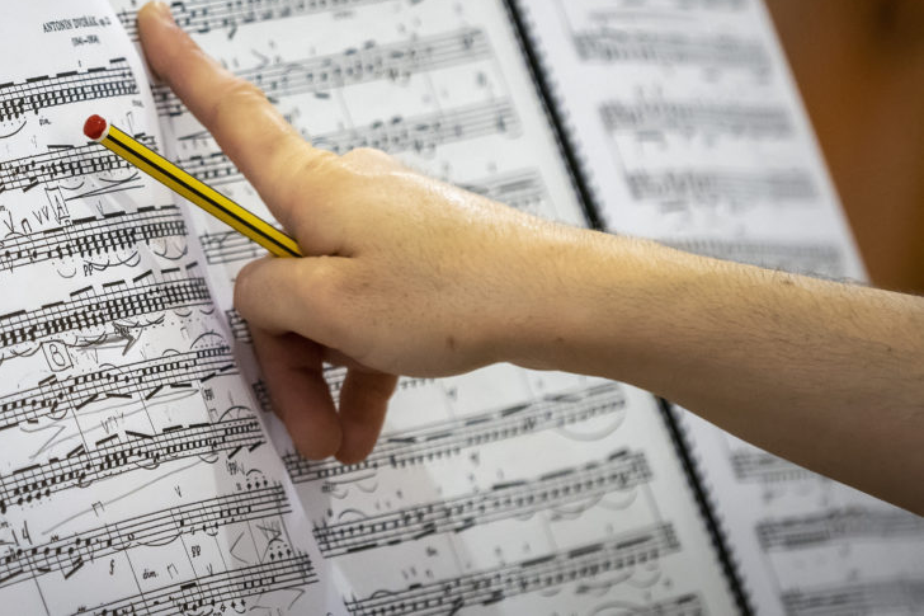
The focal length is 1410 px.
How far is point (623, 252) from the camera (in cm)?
47.8
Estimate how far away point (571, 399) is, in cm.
55.5
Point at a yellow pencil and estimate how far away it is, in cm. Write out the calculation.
Pixel: (189, 187)
Endpoints: (88, 123), (301, 255)
Size in pixels = √((301 − 88)² + (255 − 123)²) = 251 px
True size ≈ 8.5 cm
Distance from the camera = focal length × true size / size in pixels = 1410 × 8.5 / 251 = 47.7 cm
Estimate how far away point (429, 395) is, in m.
0.54
